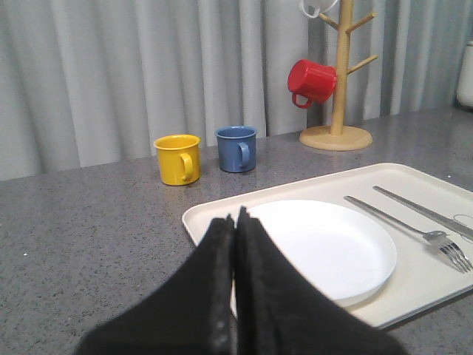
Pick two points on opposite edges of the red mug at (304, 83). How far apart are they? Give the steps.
Actual span ≈ 9.3 cm
Endpoints: (288, 79), (333, 92)
Span in the image = √((333 - 288)² + (92 - 79)²) = 47 px
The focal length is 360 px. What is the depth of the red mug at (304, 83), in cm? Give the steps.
Distance from the camera = focal length × actual span / span in the image = 360 × 9.3 / 47 = 71.2 cm
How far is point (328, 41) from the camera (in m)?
0.82
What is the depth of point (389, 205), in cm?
50.5
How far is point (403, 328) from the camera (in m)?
0.30
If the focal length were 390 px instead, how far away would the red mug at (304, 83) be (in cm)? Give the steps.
Distance from the camera = focal length × actual span / span in the image = 390 × 9.3 / 47 = 77.2 cm
